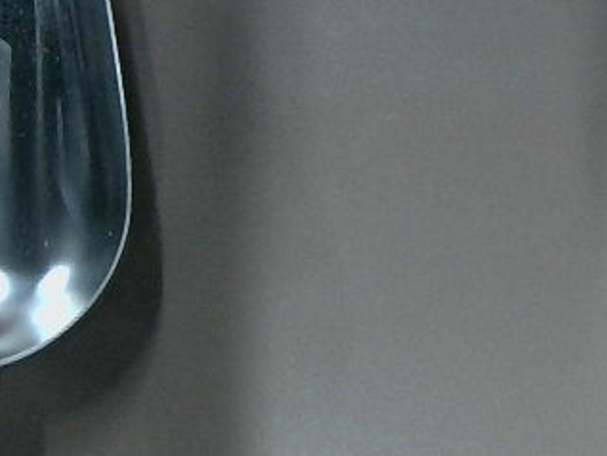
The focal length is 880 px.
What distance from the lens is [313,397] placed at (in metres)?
0.303

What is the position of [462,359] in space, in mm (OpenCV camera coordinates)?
(55, 45, 298)

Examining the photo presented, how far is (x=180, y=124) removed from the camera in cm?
30.2

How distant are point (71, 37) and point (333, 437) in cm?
15.7

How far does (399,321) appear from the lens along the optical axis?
300 mm

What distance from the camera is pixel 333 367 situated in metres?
0.302

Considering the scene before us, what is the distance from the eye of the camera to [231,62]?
30.0 centimetres

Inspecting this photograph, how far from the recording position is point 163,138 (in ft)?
0.994

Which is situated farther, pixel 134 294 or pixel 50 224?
pixel 134 294

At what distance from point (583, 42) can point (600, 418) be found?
0.423 ft

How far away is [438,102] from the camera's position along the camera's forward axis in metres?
0.295

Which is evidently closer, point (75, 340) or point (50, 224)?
point (50, 224)

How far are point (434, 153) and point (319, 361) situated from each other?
0.081 meters

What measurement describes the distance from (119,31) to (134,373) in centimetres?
11.5

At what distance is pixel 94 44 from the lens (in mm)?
290

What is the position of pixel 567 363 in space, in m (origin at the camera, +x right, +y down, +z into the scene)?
(0.091, 0.047, 0.296)

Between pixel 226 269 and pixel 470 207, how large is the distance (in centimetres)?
8.6

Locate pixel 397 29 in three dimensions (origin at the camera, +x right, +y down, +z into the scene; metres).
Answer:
(0.032, -0.067, 0.295)

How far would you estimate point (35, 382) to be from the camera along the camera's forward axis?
1.019 feet

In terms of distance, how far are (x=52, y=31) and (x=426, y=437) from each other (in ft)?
0.591

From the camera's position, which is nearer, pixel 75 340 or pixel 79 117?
pixel 79 117
